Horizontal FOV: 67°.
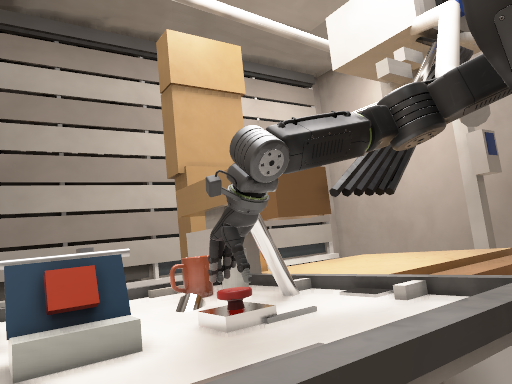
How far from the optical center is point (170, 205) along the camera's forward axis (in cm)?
348.0

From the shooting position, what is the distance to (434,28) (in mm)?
1737

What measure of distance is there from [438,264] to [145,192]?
255.0cm

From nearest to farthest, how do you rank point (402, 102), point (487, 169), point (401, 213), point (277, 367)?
1. point (277, 367)
2. point (402, 102)
3. point (487, 169)
4. point (401, 213)

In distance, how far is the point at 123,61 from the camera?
3458 millimetres

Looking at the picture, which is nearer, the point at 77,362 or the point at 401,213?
the point at 77,362

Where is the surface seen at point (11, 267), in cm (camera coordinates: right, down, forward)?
(-31.3, 9.7, 49.9)

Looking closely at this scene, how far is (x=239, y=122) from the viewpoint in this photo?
204.1 centimetres

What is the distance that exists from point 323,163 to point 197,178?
1273 mm

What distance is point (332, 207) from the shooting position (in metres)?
4.745

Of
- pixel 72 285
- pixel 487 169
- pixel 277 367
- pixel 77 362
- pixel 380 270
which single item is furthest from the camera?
pixel 487 169

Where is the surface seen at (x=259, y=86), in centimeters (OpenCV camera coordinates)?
(3.9, -116.1, 429.3)

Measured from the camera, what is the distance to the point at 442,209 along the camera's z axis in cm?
363.1

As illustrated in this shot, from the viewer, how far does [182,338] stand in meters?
0.543

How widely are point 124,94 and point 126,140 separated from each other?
1.365 ft

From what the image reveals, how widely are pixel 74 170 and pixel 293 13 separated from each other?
7.585 feet

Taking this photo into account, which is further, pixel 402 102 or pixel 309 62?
pixel 309 62

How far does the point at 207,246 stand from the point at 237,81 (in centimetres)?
116.1

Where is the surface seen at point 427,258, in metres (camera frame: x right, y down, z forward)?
(0.740, 0.287, 1.683)

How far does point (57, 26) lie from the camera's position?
3.143 m

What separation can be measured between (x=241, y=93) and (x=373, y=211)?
270.9 cm

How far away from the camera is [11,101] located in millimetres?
2912

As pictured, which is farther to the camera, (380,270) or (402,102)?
(380,270)
